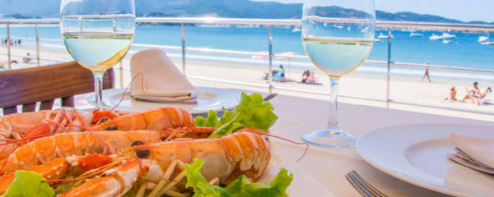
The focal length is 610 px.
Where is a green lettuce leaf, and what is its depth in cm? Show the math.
Position in the image: (241, 116)
Edges: (197, 125), (272, 108)
Apparent size = √((272 - 197)² + (125 - 108)²) = 77 px
Actual size ≈ 9.8 cm
Distance from the camera = focal length × actual size / apparent size = 610 × 9.8 / 77 = 77.6 cm
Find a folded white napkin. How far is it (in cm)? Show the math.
Position in the image: (159, 79)
Edges: (130, 60), (195, 102)
Apparent size = √((195 - 130)² + (102 - 60)²) = 77 px
Actual size ≈ 13.0 cm
Distance from the camera = focal length × actual size / apparent size = 610 × 13.0 / 77 = 103.0 cm
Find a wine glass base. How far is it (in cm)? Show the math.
Position in the image: (330, 138)
Edges: (302, 136), (356, 139)
Apparent size = √((356 - 302)² + (139 - 136)²) = 54 px
Actual size ≈ 7.3 cm
Distance from the camera = focal length × actual size / apparent size = 610 × 7.3 / 54 = 82.5 cm
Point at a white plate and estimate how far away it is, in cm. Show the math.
Position in the image: (199, 107)
Edges: (87, 100), (239, 100)
Apparent size = 239 - 87 = 152 px
Actual size ≈ 24.8 cm
Distance from the camera = focal length × actual size / apparent size = 610 × 24.8 / 152 = 99.5 cm
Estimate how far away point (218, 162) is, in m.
0.680
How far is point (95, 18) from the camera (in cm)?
83.0
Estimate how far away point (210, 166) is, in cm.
67.2
